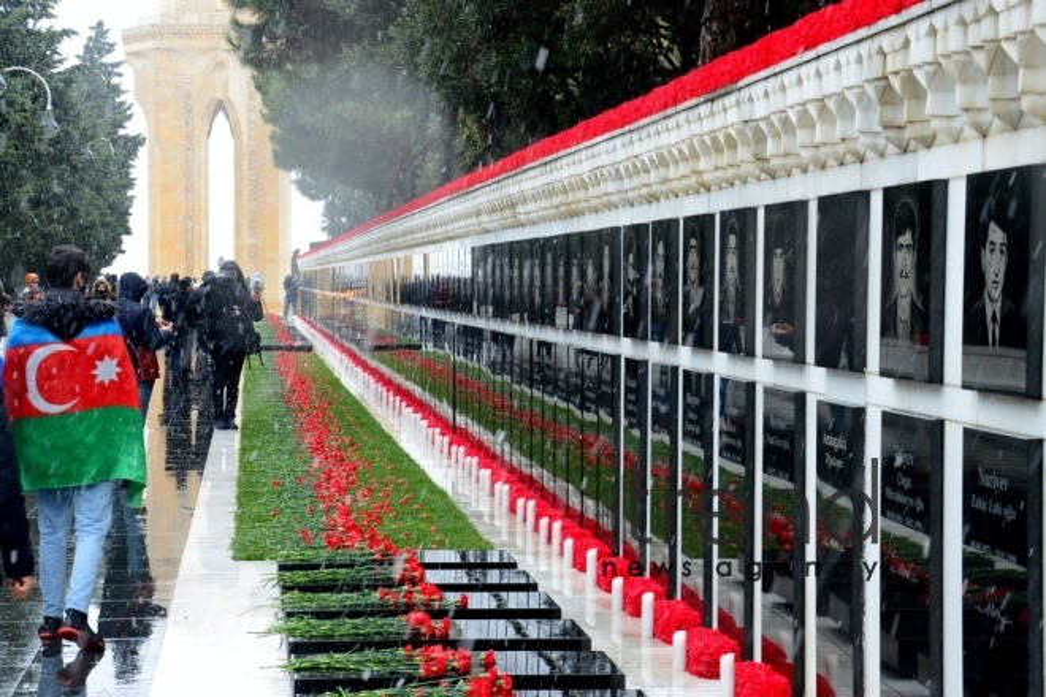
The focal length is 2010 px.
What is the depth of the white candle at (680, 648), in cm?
887.5
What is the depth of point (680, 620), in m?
9.570
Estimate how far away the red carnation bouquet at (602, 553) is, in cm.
1192.2
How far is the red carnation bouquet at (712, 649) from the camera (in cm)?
876.6
